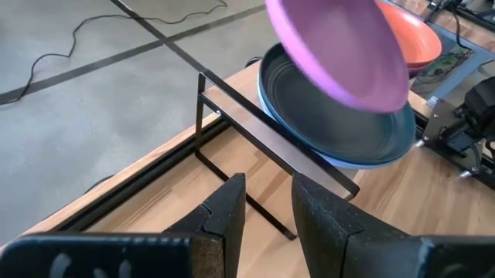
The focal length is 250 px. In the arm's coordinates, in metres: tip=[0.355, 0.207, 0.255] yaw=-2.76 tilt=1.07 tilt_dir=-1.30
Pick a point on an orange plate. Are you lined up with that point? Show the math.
Orange plate: at (420, 43)
Spot straight below the gripper: below the image
Gap right in the image ≈ 0.276 m
Gap up in the image ≈ 0.319 m
Image right, in the arm's axes = (cos(yaw), sin(yaw)) = (cos(-2.76), sin(-2.76)) = (-0.928, -0.372)
Image up, in the arm's axes = (-sin(yaw), cos(yaw)) = (0.372, -0.928)
Move = gap right × image right + gap up × image up = 0.276 × (-0.928, -0.372) + 0.319 × (0.372, -0.928) = (-0.137, -0.399) m
New position = tip + move = (0.355, 0.207) + (-0.137, -0.399) = (0.218, -0.192) m
Distance to move = √((-0.137)² + (-0.399)²) = 0.422 m
Lined up (within 0.02 m)? 0.422 ≥ 0.02, so no
